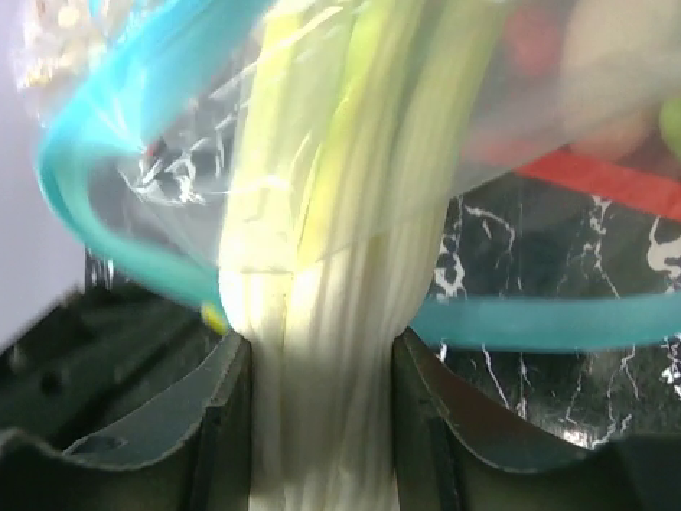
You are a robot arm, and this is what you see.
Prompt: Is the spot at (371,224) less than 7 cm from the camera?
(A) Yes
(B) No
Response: (B) No

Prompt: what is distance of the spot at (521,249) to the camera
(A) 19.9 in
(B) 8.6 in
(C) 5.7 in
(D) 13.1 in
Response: (D) 13.1 in

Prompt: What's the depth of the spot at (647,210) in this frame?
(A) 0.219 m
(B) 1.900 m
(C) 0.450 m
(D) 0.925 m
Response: (A) 0.219 m

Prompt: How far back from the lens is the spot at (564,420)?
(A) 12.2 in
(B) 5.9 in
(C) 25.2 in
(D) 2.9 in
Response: (A) 12.2 in

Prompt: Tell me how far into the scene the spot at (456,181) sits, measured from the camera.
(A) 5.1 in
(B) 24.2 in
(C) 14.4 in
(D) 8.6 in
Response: (A) 5.1 in

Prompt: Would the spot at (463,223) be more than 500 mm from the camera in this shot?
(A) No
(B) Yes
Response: (A) No

